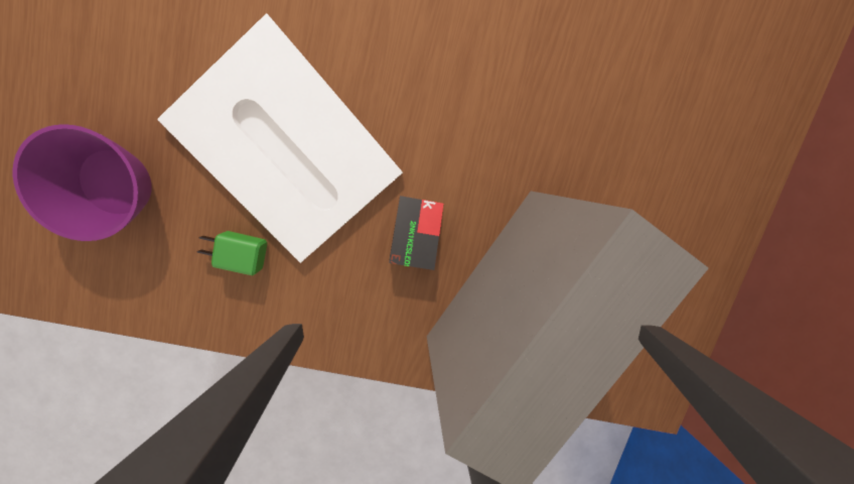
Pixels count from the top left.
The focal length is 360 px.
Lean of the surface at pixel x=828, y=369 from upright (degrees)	0
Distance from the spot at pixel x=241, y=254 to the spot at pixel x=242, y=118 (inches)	4
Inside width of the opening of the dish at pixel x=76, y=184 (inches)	3
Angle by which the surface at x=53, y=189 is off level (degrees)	68
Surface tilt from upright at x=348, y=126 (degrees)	90
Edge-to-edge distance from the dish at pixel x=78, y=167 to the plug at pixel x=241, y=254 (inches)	2
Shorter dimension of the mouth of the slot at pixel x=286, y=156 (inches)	1
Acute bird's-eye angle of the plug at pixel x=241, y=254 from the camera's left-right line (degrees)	15
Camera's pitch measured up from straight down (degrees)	13
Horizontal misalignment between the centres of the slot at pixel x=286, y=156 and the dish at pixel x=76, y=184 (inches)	6
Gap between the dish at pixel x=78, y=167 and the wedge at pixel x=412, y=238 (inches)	8
